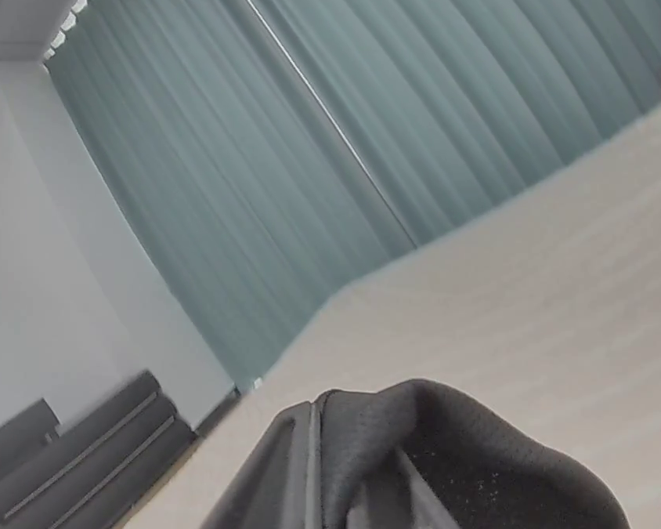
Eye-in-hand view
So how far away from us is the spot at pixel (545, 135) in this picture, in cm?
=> 158
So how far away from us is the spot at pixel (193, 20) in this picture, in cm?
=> 192
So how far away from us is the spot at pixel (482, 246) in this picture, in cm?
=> 120
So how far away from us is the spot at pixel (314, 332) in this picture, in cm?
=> 147
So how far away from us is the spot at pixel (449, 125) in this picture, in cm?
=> 171
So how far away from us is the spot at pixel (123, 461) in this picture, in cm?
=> 202
